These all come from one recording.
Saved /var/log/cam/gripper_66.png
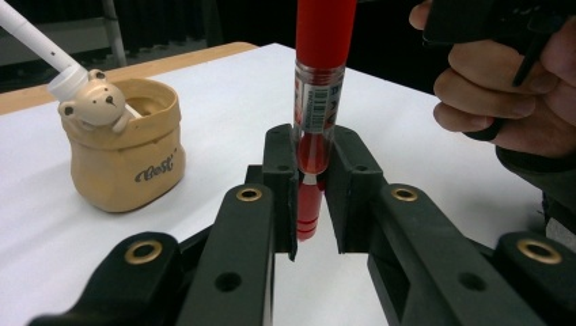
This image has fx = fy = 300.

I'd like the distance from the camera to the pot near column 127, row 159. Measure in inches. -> approximately 8.0in
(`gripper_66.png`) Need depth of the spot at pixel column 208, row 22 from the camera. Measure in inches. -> approximately 58.2in
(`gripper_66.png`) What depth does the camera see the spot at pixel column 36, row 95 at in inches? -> approximately 15.2in
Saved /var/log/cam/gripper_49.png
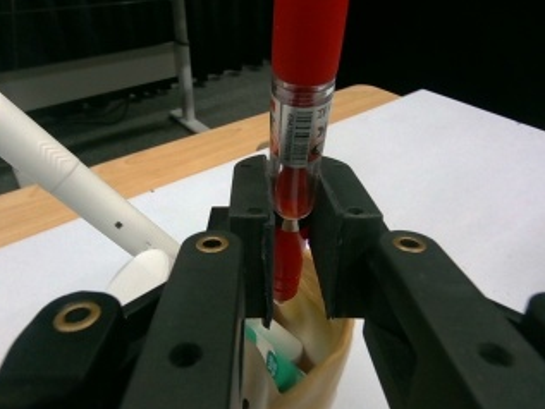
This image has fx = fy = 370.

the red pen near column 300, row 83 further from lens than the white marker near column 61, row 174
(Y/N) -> N
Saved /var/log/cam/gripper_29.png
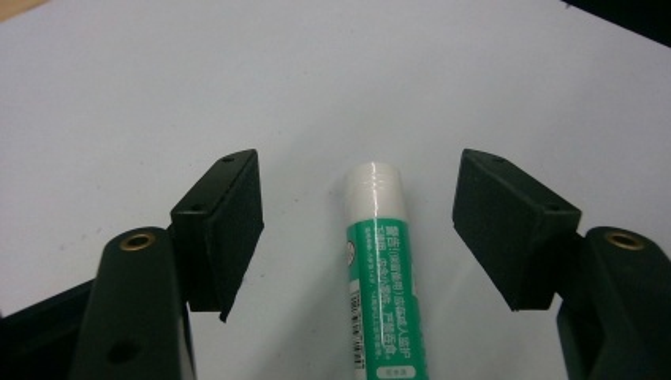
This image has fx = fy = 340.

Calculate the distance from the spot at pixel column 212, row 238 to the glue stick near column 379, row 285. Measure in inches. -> approximately 2.7in
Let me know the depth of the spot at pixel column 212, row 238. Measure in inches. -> approximately 2.8in
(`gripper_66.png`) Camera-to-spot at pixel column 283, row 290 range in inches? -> approximately 7.7in
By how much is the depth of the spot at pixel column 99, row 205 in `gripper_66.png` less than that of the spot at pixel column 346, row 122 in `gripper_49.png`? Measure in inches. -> 8.0in
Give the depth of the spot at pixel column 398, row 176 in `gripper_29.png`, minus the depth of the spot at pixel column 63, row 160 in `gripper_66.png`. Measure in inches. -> -4.6in
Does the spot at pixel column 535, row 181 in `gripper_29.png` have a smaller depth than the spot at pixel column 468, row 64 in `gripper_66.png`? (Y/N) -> Y
